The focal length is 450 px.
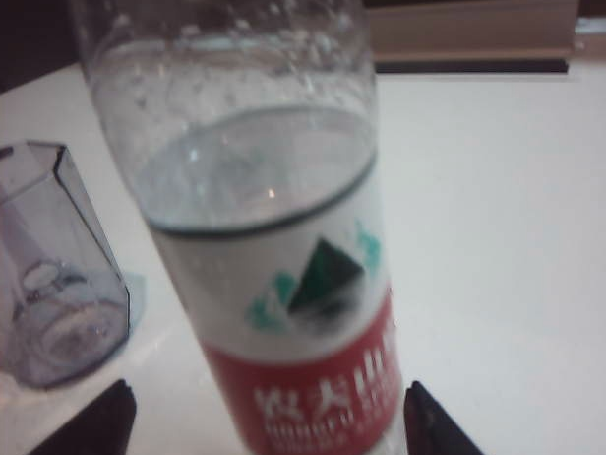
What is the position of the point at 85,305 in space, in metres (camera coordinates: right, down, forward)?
(-0.108, 0.039, 0.225)

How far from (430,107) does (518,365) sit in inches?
11.79

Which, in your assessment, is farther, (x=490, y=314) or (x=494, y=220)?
(x=494, y=220)

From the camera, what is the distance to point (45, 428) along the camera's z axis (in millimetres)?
214

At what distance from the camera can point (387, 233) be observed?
287 mm

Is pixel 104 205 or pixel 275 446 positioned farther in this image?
pixel 104 205

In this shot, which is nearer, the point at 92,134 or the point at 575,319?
the point at 575,319

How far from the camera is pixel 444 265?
0.830 feet

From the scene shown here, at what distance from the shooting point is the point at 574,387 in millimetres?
182

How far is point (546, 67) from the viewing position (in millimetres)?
464

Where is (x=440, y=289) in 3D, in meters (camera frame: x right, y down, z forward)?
(0.074, 0.033, 0.239)

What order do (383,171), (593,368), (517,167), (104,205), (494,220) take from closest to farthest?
(593,368) → (494,220) → (517,167) → (383,171) → (104,205)

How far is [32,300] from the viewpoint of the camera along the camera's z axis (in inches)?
8.24

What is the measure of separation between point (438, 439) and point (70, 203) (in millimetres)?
185

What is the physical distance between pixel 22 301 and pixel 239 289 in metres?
0.156

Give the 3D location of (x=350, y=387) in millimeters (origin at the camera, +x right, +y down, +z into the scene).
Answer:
(13, 44, 123)

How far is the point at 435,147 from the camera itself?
0.369 metres

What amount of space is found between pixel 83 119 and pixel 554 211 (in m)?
0.573

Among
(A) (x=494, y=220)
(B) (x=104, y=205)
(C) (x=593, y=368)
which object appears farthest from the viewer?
(B) (x=104, y=205)

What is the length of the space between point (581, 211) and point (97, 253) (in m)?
0.276

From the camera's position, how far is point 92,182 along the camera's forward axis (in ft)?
1.423

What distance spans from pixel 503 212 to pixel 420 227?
0.053 meters

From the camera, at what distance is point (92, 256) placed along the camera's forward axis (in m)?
0.221
